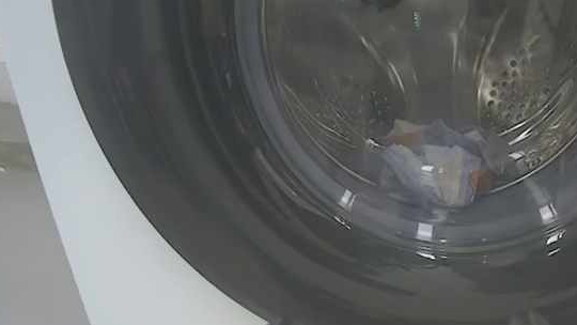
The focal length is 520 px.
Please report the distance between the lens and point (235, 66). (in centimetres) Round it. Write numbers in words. Thirty-eight centimetres
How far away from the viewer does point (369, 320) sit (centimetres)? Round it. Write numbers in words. Forty centimetres
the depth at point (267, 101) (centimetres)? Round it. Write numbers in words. Thirty-nine centimetres
